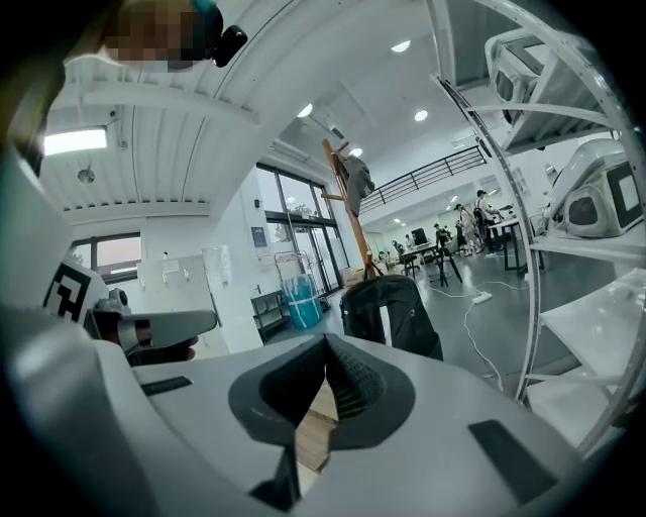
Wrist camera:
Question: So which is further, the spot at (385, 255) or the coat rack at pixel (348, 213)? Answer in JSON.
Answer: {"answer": "spot at (385, 255)"}

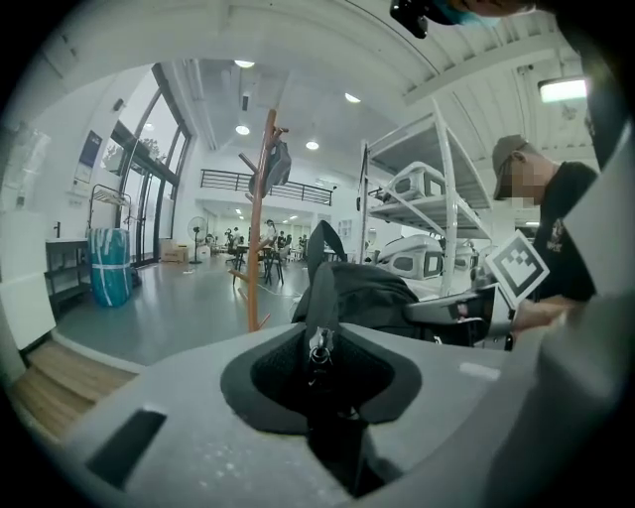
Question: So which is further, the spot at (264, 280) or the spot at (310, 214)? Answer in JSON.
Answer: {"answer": "spot at (310, 214)"}

